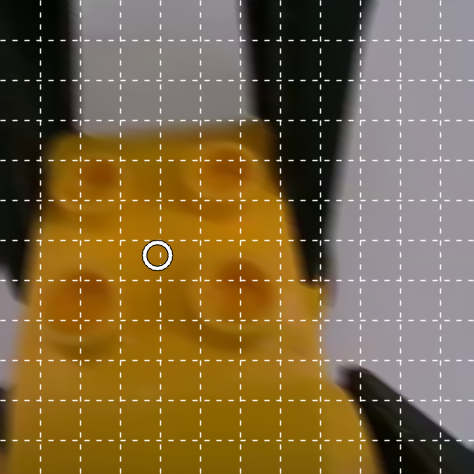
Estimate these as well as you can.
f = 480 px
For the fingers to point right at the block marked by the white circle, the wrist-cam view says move up.
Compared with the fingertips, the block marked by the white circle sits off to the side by 5mm left.
